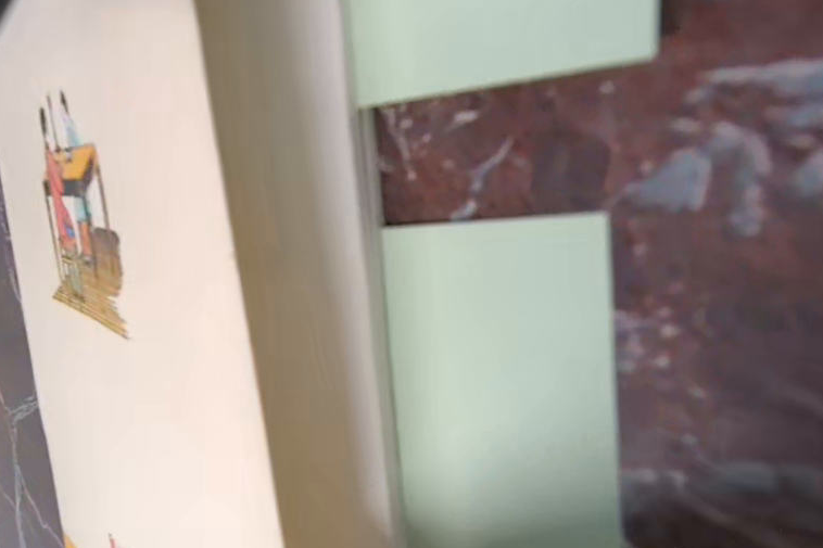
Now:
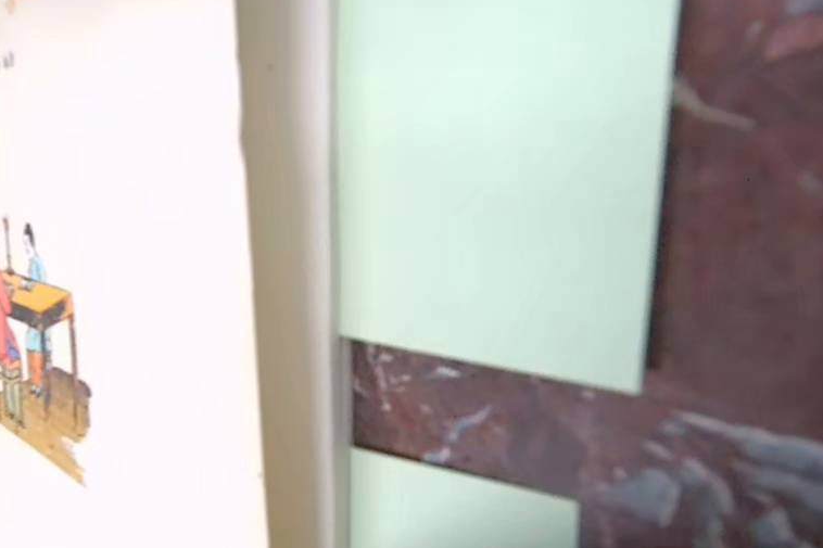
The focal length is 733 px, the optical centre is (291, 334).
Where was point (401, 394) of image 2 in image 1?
[424, 157]
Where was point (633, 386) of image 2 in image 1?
[651, 55]
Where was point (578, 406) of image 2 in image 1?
[598, 105]
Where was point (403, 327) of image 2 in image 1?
[419, 76]
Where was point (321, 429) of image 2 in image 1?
[342, 213]
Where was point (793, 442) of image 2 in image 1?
out of view
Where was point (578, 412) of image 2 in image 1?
[599, 113]
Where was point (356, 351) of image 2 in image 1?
[378, 124]
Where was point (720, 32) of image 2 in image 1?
out of view
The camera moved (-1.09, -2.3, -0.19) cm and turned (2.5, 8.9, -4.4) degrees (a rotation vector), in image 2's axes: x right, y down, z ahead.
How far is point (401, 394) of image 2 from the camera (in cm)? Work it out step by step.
In image 1: (424, 157)
Lens distortion: small, but non-square pixels can throw off triangulation
Estimated depth ≈ 9.6 cm
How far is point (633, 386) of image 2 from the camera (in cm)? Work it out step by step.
In image 1: (651, 55)
Lens distortion: small, but non-square pixels can throw off triangulation
Estimated depth ≈ 7.3 cm
